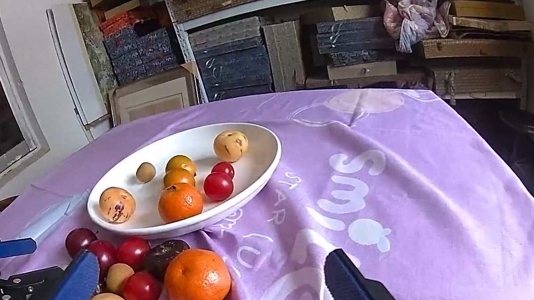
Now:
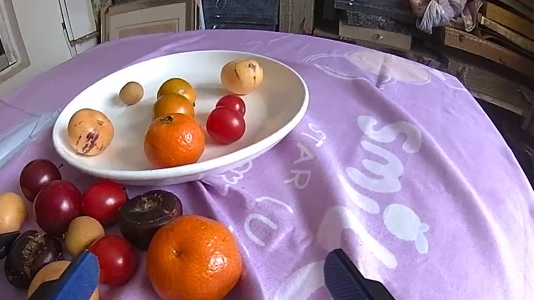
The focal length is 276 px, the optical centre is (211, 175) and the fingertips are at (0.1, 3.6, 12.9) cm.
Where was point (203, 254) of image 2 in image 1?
[200, 270]
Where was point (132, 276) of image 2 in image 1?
[157, 299]
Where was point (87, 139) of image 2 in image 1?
[116, 209]
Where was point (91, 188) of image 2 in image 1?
[123, 244]
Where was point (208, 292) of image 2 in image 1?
[206, 295]
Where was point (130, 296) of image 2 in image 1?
out of view
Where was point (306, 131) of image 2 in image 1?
[282, 179]
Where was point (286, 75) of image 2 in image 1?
[265, 136]
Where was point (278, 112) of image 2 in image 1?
[258, 167]
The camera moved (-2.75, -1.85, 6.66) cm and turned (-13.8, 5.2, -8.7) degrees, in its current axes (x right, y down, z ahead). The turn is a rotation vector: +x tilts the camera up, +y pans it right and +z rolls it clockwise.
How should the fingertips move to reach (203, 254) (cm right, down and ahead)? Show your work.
Same point in image 1: (200, 270)
Lens distortion: small
With the camera's turn undone = (200, 270) rotated by (13.8, -5.2, 8.7) degrees = (167, 196)
Disparity in y = 196 - 254 = -58 px
Pixels from centre = 196 - 175 = 21 px
Depth = (focal length × move down - pixels from centre × move ahead) / disparity = (276 × (-1.85) - 21 × 6.66) / (-58) = (-510.6 - 139.86) / (-58) = -650.46 / (-58) = 11.2 cm
Right of the camera = (x - centre x) × depth / focal length = (203 - 211) × 11.2 / 276 = -0.3 cm
Down from the camera = (y - centre y) × depth / focal length = (254 - 175) × 11.2 / 276 = 3.2 cm
From the fingertips = (right, down, depth) - fingertips = (-0.3, 3.2, 11.2) - (0.1, 3.6, 12.9) = (-0.4, -0.4, -1.7) cm
Is that point where the fingertips would close? yes
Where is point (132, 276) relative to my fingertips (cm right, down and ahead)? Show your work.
Same point in image 1: (157, 299)
Lens distortion: too large to triangulate
Depth by eye ≈ 14.7 cm
Right of the camera ≈ -4.6 cm
Down from the camera ≈ 5.9 cm
From the fingertips = (right, down, depth) - fingertips = (-4.6, 5.9, 14.7) - (0.1, 3.6, 12.9) = (-4.7, 2.3, 1.8) cm
Is that point where the fingertips would close? no
